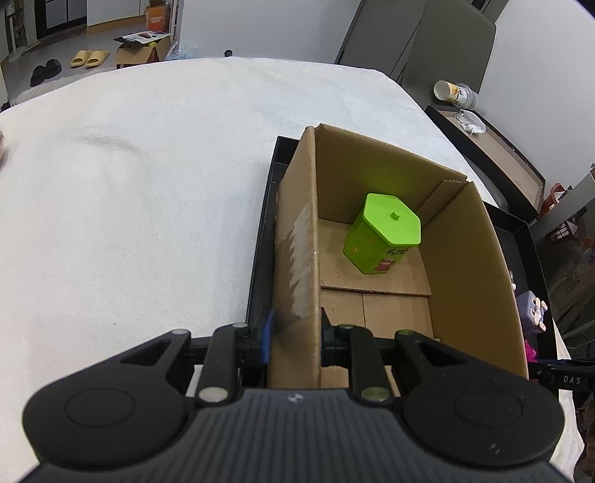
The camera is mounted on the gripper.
Question: With respect to the green hexagonal container seen at (387,229), is the cardboard box seen at (126,56) on the right or the left as seen in the photo?
Answer: left

Question: When the green hexagonal container seen at (387,229) is moved over to the cardboard box seen at (126,56), does it end up farther from the camera or closer to it?
Answer: farther

Question: To land on the cardboard box seen at (126,56), should the green hexagonal container seen at (387,229) move up or down on screen?
Answer: up

Question: width of the green hexagonal container seen at (387,229) less than 10 centimetres?
Answer: yes

